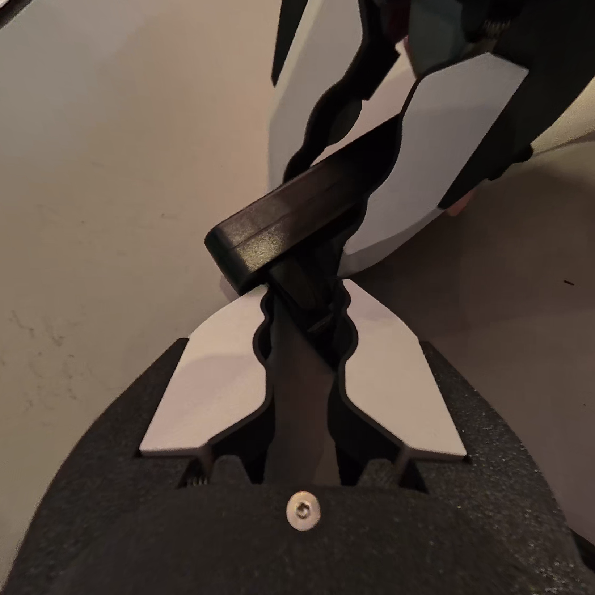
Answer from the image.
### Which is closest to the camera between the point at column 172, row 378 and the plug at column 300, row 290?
the point at column 172, row 378

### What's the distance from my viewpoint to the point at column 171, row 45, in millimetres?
214 mm

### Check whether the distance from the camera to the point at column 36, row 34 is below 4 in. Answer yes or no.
no

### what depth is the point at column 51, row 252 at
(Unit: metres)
0.182 m

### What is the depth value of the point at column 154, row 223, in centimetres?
17.9 cm

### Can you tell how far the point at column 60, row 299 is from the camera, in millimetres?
173 mm

